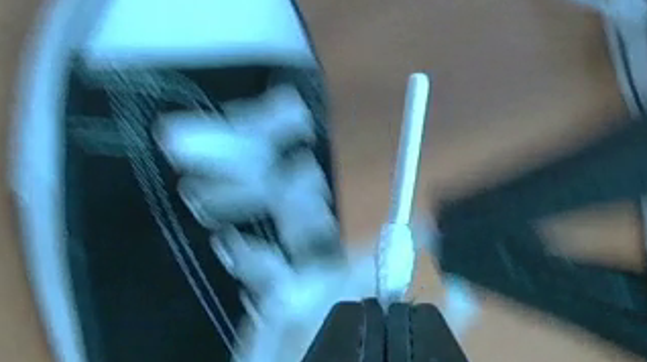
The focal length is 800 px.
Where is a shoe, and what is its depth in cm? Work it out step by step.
Position in the image: (173, 171)
Endpoints: (26, 258), (332, 175)
Size in the image = sqrt((332 - 26)**2 + (258 - 175)**2) = 317 px
Real size ~ 8.2 cm
Distance from the camera = focal length * real size / size in the image = 800 * 8.2 / 317 = 20.7 cm
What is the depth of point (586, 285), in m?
0.167
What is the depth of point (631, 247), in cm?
35.1
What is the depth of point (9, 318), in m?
0.208
